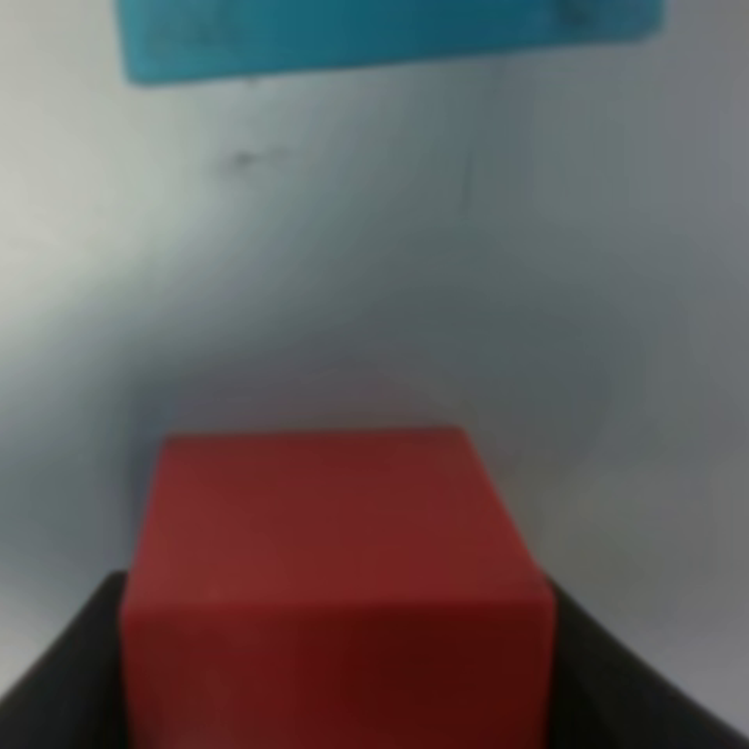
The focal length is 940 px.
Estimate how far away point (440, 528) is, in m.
0.094
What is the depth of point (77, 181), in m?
0.102
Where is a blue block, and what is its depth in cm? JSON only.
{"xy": [387, 33], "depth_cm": 9.7}
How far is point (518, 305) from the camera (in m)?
0.107
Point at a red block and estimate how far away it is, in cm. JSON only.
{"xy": [339, 579], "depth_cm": 8.7}
